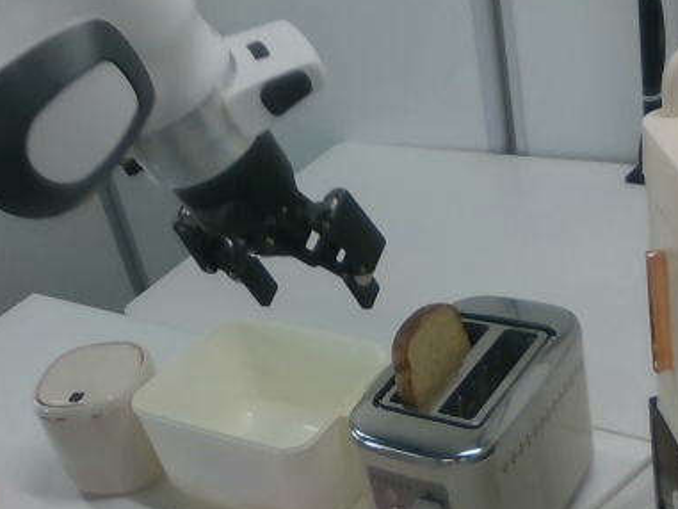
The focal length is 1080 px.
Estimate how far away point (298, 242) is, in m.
0.737
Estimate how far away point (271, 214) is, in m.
0.705
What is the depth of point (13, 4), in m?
0.555
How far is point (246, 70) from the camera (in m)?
0.651
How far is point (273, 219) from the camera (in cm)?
72.7
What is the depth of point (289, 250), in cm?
74.0
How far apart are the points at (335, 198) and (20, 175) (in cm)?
22.4
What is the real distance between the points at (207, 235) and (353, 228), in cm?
12.8
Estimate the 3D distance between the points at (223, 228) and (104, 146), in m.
0.142
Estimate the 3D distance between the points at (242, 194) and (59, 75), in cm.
16.3
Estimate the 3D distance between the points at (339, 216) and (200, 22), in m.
0.153
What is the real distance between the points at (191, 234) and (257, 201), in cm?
9.8
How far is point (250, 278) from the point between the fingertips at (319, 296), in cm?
5.4
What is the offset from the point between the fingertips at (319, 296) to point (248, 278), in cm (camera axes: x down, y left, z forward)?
-1.3, 5.3, -0.2
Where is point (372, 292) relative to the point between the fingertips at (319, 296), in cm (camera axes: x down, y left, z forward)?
0.0, -3.7, -4.5
